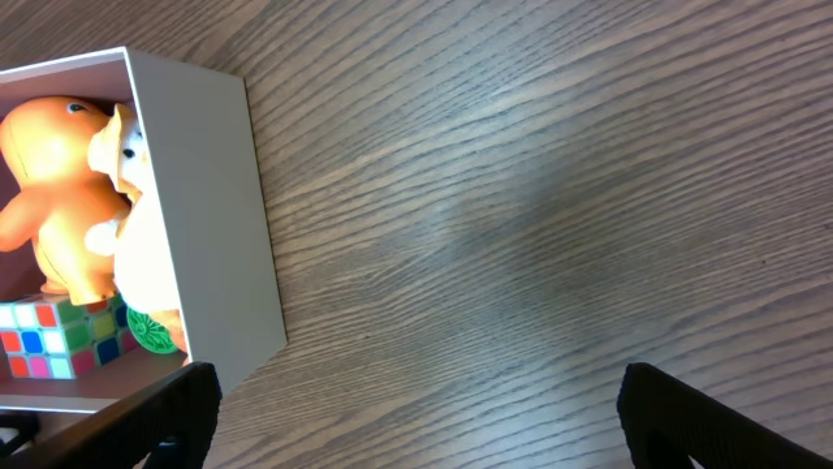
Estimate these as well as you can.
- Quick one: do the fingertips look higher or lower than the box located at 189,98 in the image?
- Lower
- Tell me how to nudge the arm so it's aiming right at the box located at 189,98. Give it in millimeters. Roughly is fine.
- Left by 125 mm, then up by 42 mm
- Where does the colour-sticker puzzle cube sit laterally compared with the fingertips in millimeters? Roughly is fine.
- Left by 237 mm
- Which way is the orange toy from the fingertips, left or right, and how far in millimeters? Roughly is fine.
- Left by 222 mm
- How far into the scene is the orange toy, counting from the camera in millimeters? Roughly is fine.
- 268 mm
